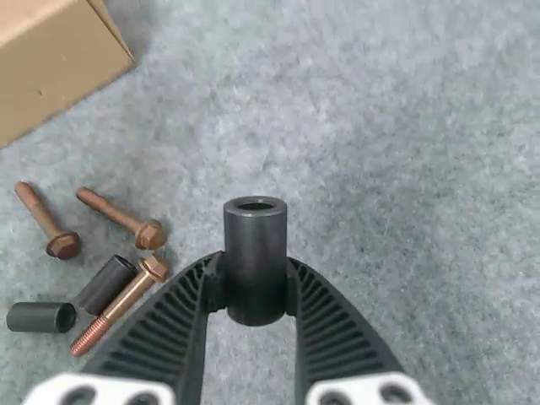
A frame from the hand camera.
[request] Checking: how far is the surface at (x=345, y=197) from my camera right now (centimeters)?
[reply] 24.2cm.
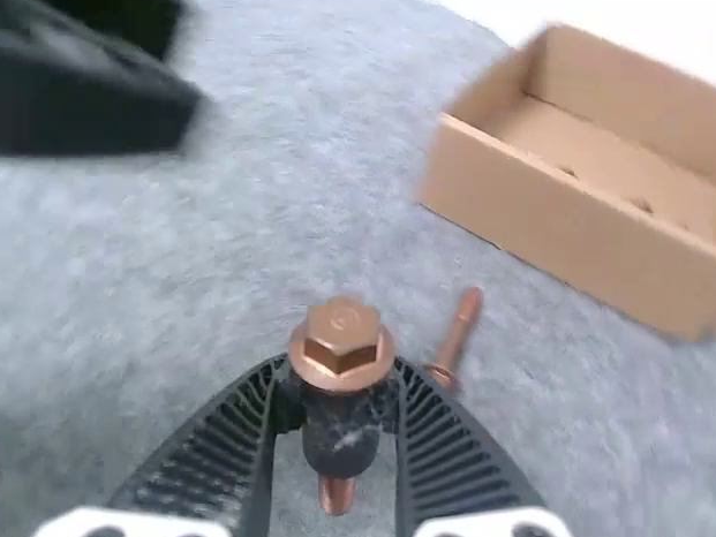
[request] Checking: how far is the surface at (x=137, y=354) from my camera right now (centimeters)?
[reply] 25.6cm.
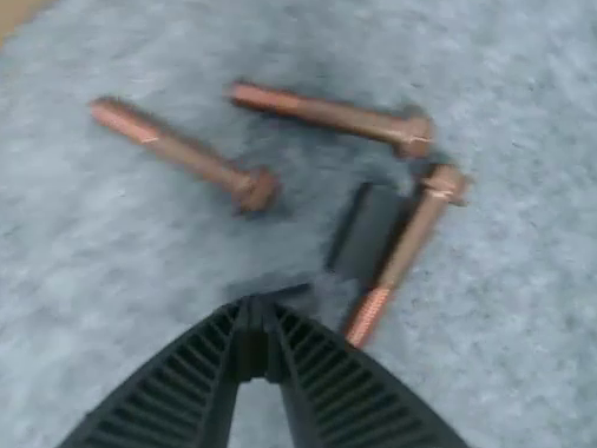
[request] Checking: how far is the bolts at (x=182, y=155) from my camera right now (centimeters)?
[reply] 19.1cm.
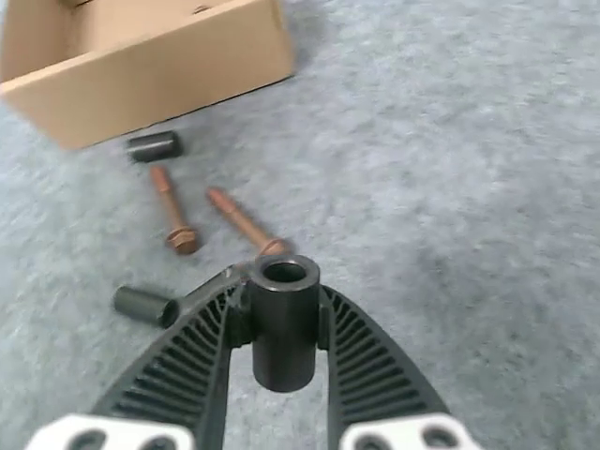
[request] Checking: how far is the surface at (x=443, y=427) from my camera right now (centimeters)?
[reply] 7.5cm.
